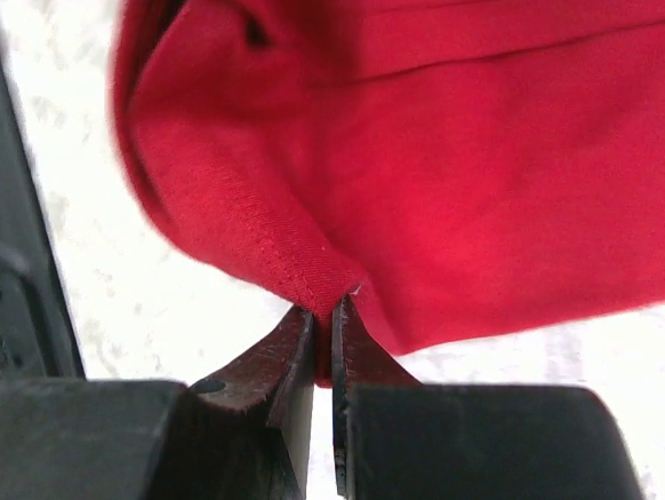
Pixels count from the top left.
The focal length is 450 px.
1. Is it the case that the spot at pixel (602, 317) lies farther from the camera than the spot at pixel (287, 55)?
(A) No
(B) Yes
B
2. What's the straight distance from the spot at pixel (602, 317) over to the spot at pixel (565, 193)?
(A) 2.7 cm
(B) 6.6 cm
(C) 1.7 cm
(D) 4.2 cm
B
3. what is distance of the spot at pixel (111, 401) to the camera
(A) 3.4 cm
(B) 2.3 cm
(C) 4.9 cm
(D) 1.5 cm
A
